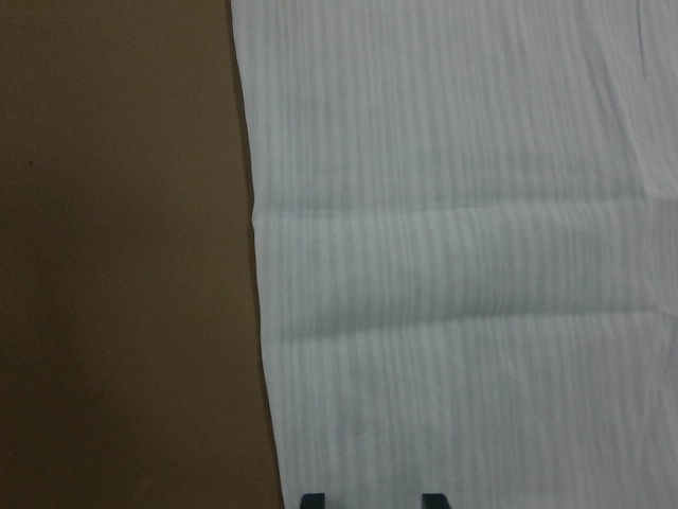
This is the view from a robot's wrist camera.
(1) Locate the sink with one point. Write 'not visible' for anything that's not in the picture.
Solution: not visible
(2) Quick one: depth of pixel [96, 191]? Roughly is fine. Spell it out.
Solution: seventeen centimetres
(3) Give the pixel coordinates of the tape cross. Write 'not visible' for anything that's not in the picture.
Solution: not visible
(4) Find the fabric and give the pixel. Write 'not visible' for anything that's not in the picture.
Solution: [467, 266]
